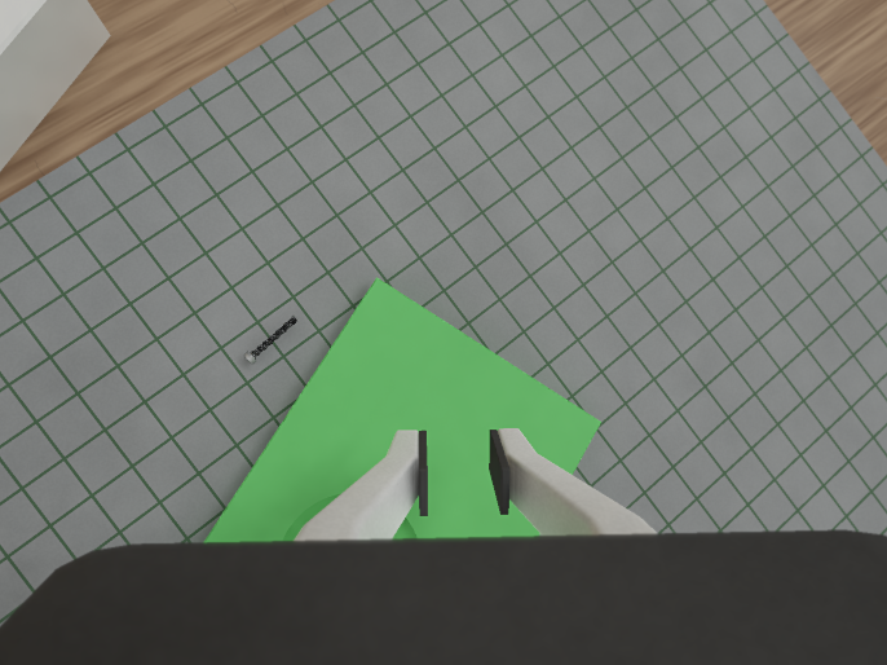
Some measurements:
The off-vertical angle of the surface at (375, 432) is 90 deg.
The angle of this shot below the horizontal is 79 deg.
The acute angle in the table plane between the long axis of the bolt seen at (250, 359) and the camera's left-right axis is 43 deg.
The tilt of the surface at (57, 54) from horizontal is 90 deg.
